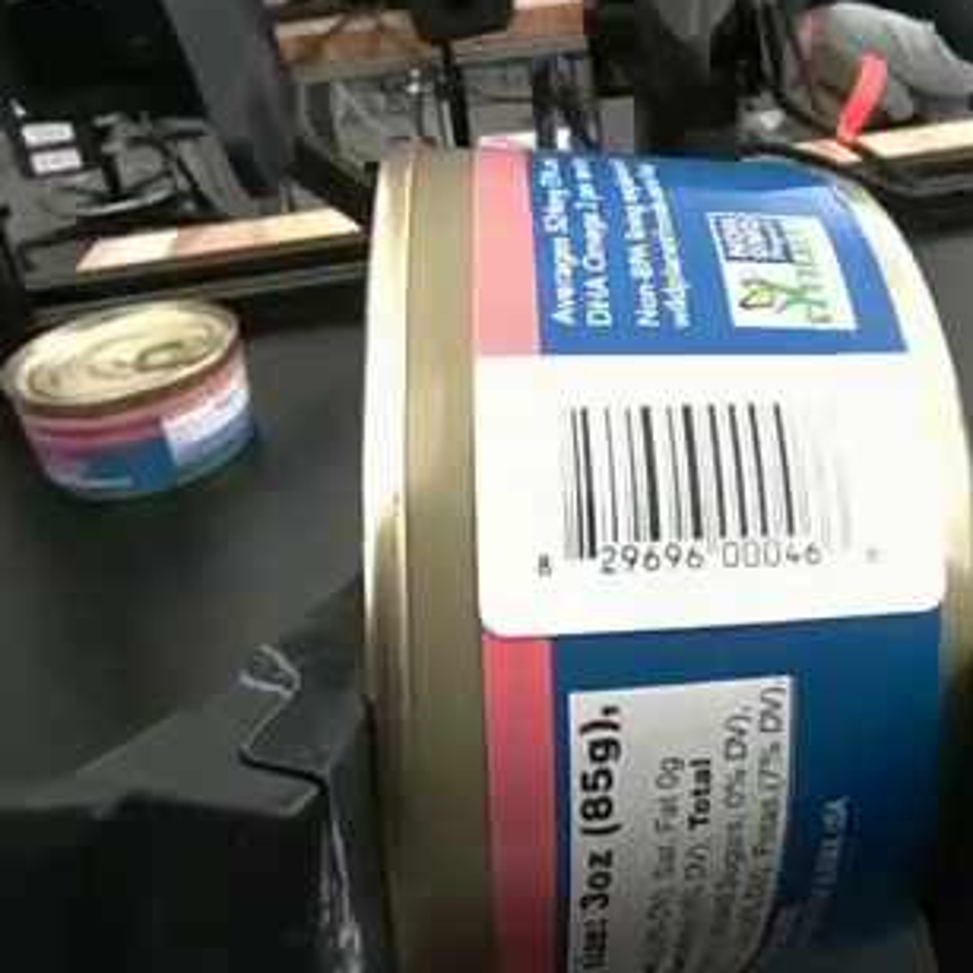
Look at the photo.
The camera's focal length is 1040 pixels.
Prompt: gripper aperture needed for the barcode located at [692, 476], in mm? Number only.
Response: 11

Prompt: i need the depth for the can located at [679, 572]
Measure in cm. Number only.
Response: 7.3

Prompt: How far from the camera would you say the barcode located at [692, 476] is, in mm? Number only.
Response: 75

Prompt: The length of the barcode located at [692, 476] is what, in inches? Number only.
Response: 0.8

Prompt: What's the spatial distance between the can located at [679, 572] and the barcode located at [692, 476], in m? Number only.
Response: 0.007

